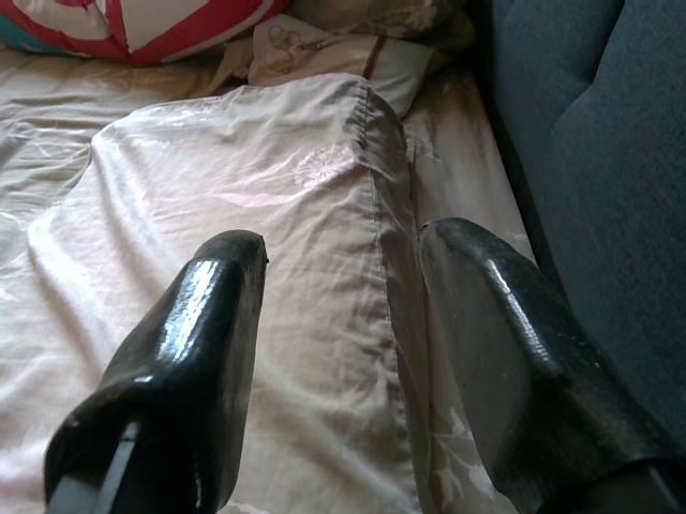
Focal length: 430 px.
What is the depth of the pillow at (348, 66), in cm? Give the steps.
Physical span ≈ 27.3 cm
Edge pixels: (254, 47), (420, 82)
Span in pixels = √((420 − 254)² + (82 − 47)²) = 170 px
Distance = focal length × physical span ÷ span in pixels = 430 × 27.3 ÷ 170 = 69.1 cm
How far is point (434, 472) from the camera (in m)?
0.334
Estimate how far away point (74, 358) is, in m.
0.296
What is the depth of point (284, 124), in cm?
45.5
